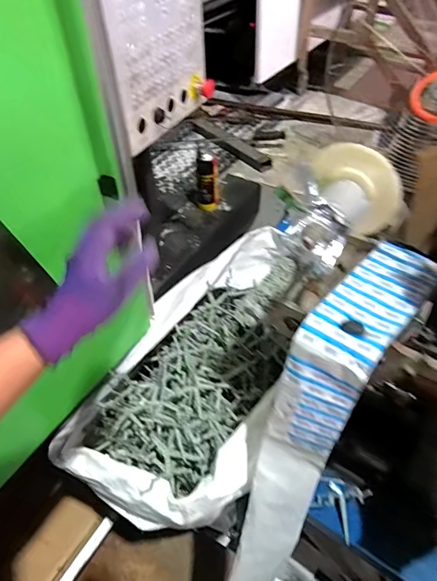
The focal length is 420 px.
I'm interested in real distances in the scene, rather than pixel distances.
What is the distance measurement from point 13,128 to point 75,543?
1152 millimetres

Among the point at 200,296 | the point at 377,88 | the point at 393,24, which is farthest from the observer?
the point at 377,88

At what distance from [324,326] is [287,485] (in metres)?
0.344

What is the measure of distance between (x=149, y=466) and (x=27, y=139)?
67.1cm

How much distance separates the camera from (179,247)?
1.236 metres

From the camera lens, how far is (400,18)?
1.617 m

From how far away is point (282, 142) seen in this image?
5.330ft

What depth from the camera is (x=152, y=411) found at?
0.888 meters

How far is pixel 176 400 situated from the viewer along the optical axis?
0.929 meters

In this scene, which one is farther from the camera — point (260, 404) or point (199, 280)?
point (199, 280)

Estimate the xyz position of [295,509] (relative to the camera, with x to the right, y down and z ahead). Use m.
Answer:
(0.140, 0.399, 0.767)

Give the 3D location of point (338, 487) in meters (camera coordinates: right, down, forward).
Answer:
(0.255, 0.421, 0.899)

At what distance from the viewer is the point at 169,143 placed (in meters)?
1.677

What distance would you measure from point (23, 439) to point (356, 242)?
0.690 m

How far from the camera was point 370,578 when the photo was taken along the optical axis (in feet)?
4.171

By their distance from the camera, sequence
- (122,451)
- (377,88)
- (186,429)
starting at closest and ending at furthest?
(186,429), (122,451), (377,88)

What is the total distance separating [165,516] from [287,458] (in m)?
0.261

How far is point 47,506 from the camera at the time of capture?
1245 millimetres

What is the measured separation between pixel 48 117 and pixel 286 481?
71.5 cm

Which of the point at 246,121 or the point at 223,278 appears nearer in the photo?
the point at 223,278

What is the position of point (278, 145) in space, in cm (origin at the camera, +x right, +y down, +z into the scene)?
(23.2, -55.8, 162.4)

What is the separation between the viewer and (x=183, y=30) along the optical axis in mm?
795
